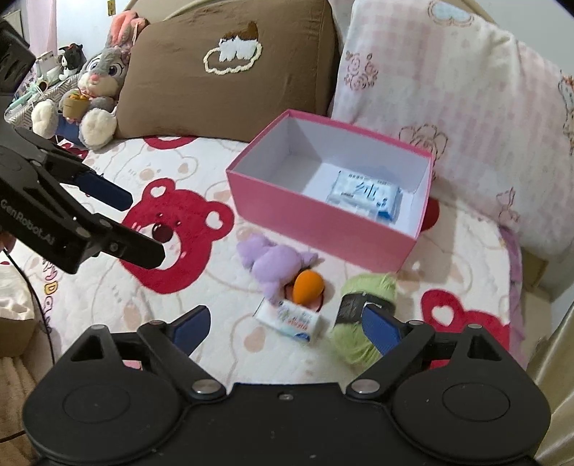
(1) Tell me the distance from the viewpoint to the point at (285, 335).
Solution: It's about 33.9 centimetres away.
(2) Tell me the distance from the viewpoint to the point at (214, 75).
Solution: It's about 49.7 centimetres away.
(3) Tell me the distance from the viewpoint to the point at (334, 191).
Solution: It's about 46.8 centimetres away.
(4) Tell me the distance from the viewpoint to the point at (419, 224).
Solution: It's about 31.5 centimetres away.
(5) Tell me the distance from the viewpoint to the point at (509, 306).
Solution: It's about 32.2 centimetres away.
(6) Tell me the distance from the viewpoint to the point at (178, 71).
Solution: It's about 52.4 centimetres away.
